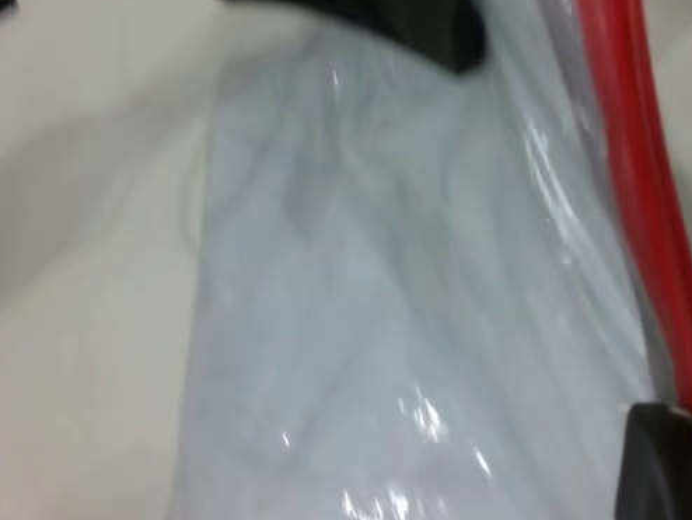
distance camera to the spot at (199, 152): 36.6 cm
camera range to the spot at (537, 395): 23.9 cm
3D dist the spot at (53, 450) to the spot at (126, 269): 7.7 cm
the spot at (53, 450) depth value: 33.4 cm
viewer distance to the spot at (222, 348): 31.2 cm
